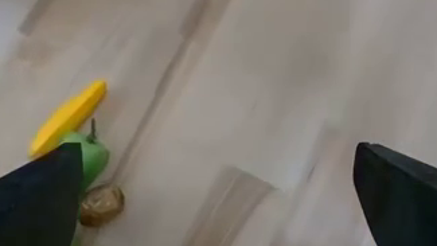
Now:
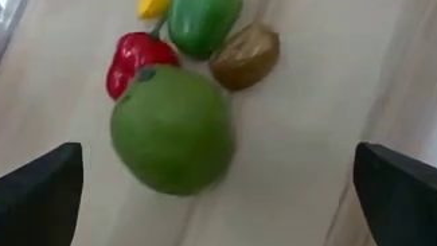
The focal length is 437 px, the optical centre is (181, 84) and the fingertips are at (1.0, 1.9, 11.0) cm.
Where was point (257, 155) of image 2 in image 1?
out of view
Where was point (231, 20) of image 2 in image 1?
[95, 176]
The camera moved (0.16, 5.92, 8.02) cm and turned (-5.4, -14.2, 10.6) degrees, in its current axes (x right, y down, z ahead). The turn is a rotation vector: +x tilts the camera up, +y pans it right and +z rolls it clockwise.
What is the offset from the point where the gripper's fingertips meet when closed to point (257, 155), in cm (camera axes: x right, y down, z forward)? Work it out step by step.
Match in image 1: out of view, so can't triangulate
Depth ≈ 18.0 cm
Right of the camera = (x − centre x) × depth ÷ focal length = (257 − 181) × 18.0 ÷ 437 = 3.1 cm
Down from the camera = (y − centre y) × depth ÷ focal length = (155 − 84) × 18.0 ÷ 437 = 2.9 cm
Offset = (right, down, depth) − fingertips = (3.1, 2.9, 18.0) − (1.0, 1.9, 11.0) = (2.1, 1.0, 7.0) cm
Is that point where the fingertips would close? no
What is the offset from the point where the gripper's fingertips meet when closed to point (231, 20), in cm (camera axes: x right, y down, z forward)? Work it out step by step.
Match in image 1: (95, 176)
Lens distortion: small
Corrected for the turn = (95, 176) rotated by (5.4, 14.2, -10.6) degrees = (218, 137)
Parallax in y = 137 − 20 = 117 px
Pixels from centre = 137 − 84 = 53 px
Depth = (focal length × move down − pixels from centre × move ahead) ÷ parallax = (437 × 5.92 − 53 × 8.02) ÷ 117 = (2587.04 − 425.06) ÷ 117 = 2161.98 ÷ 117 = 18.5 cm
Right of the camera = (x − centre x) × depth ÷ focal length = (231 − 181) × 18.5 ÷ 437 = 2.1 cm
Down from the camera = (y − centre y) × depth ÷ focal length = (20 − 84) × 18.5 ÷ 437 = -2.7 cm
Offset = (right, down, depth) − fingertips = (2.1, -2.7, 18.5) − (1.0, 1.9, 11.0) = (1.1, -4.6, 7.5) cm
Is that point where the fingertips would close? no
